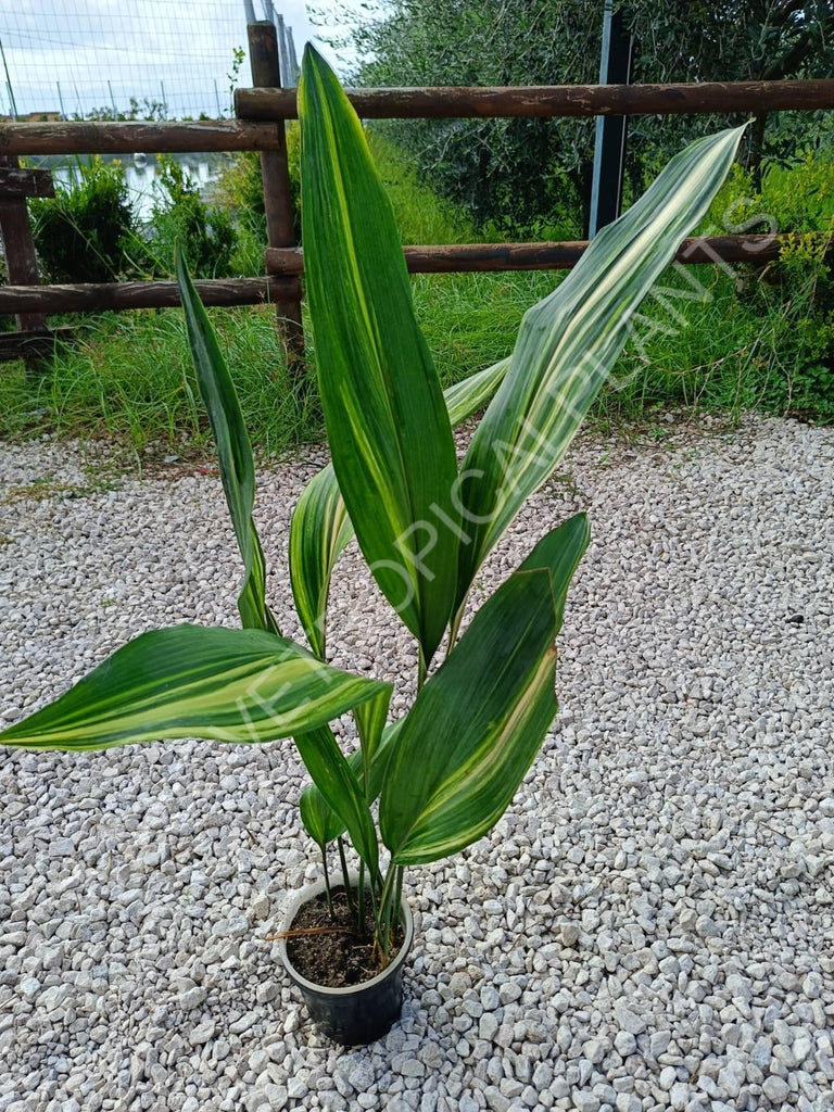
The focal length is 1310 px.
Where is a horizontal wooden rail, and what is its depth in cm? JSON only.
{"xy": [546, 256], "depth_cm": 376.0}
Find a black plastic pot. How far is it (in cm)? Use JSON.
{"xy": [354, 1000], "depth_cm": 159.4}
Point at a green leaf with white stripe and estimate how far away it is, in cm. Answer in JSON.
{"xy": [374, 366], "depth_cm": 122.0}
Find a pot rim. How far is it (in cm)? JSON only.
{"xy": [349, 987], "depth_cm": 158.0}
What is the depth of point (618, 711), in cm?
235.7
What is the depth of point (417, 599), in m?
1.298
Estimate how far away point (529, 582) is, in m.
1.274
